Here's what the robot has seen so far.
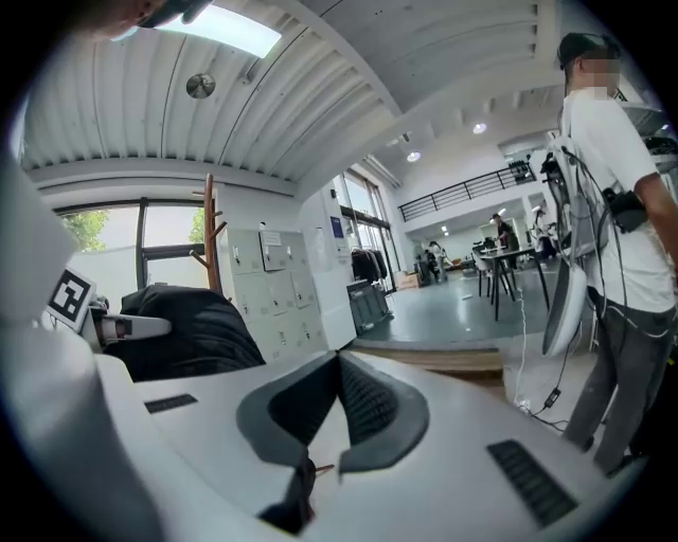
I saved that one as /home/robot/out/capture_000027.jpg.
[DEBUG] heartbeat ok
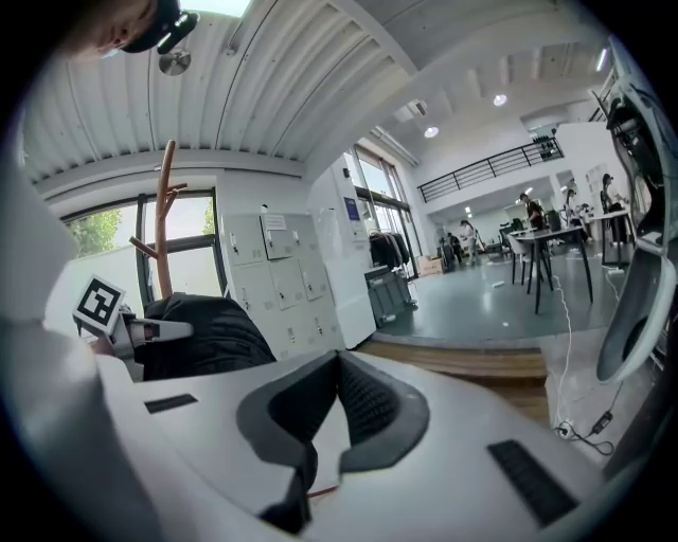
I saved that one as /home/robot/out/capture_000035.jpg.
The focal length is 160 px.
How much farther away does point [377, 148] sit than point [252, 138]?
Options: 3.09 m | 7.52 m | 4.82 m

3.09 m

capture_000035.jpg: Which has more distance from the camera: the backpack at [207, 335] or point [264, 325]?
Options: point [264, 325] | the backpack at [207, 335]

point [264, 325]

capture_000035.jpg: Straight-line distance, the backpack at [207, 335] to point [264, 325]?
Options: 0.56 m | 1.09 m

1.09 m

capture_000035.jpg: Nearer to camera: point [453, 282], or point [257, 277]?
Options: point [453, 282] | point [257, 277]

point [257, 277]

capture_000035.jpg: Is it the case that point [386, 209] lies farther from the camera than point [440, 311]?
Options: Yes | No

Yes

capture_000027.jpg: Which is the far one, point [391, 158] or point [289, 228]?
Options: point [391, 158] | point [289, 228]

point [391, 158]

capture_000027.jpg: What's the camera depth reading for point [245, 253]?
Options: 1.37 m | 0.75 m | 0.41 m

1.37 m

